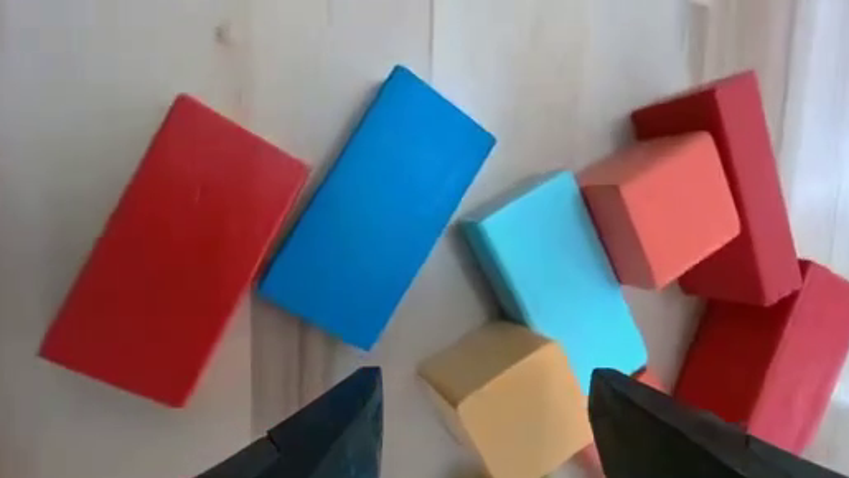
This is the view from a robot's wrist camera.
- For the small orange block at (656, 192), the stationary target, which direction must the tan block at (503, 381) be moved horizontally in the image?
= right
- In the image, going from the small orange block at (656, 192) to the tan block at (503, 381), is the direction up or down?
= down
